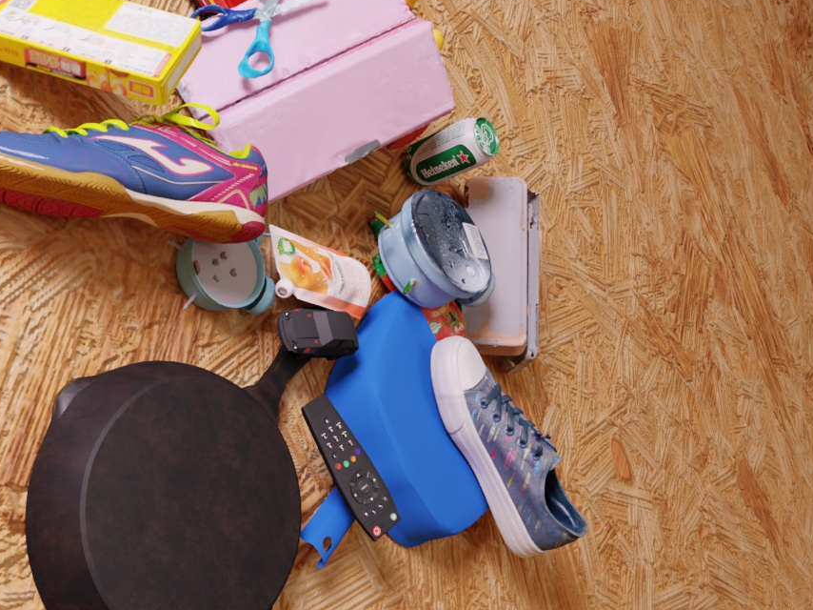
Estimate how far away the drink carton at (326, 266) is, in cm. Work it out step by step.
Edges: (272, 255), (370, 296)
True size across the line of sight ≈ 9.6 cm
Size in the image = √((370 − 272)² + (296 − 255)²) = 106 px
Focal length ≈ 870 px
Depth = focal length × true size ÷ size in the image = 870 × 9.6 ÷ 106 = 78.8 cm
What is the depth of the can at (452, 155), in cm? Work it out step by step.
Edges: (405, 168), (496, 132)
True size across the line of sight ≈ 10.7 cm
Size in the image = √((496 − 405)² + (168 − 132)²) = 98 px
Depth = focal length × true size ÷ size in the image = 870 × 10.7 ÷ 98 = 95.0 cm
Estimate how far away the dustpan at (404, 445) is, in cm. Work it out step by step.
Edges: (395, 291), (395, 542)
True size across the line of sight ≈ 22.8 cm
Size in the image = 542 − 291 = 251 px
Depth = focal length × true size ÷ size in the image = 870 × 22.8 ÷ 251 = 79.0 cm
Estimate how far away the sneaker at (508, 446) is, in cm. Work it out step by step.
Edges: (447, 338), (555, 548)
True size across the line of sight ≈ 22.9 cm
Size in the image = √((555 − 447)² + (548 − 338)²) = 236 px
Depth = focal length × true size ÷ size in the image = 870 × 22.9 ÷ 236 = 84.4 cm
